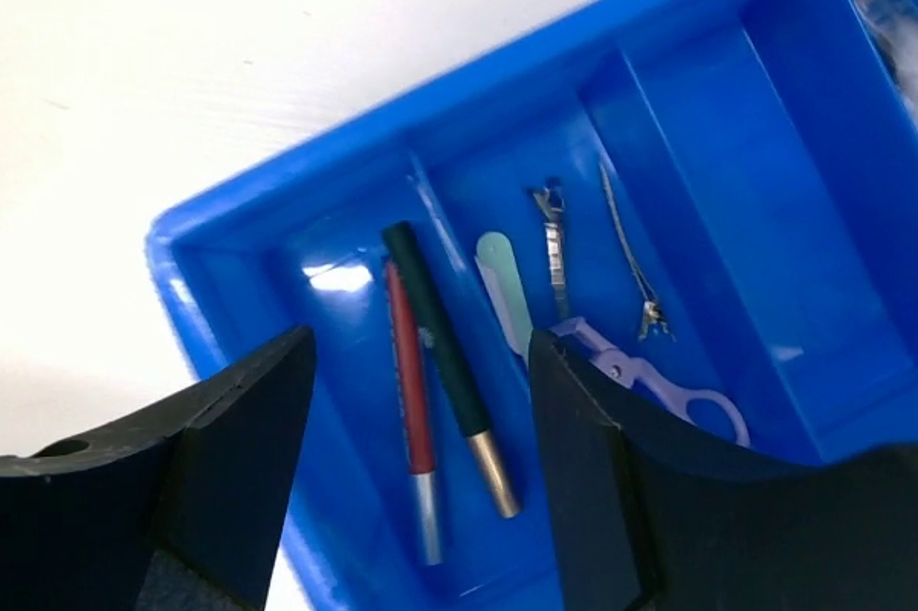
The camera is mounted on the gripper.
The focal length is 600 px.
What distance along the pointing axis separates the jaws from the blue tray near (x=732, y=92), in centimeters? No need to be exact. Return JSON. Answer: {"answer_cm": 15}
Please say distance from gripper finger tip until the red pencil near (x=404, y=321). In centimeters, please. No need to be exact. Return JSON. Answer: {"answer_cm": 10}
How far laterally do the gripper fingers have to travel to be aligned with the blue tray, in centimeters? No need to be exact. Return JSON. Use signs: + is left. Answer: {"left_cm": -13}
